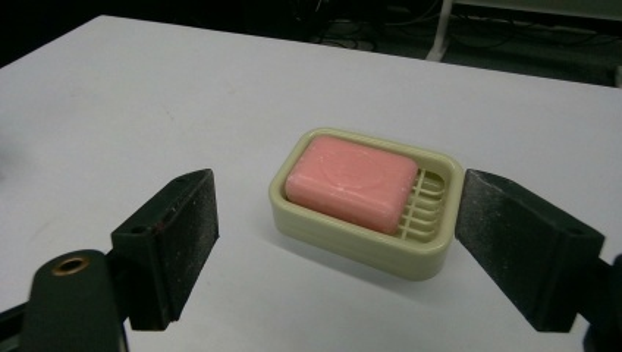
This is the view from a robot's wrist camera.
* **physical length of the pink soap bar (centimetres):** 7.5
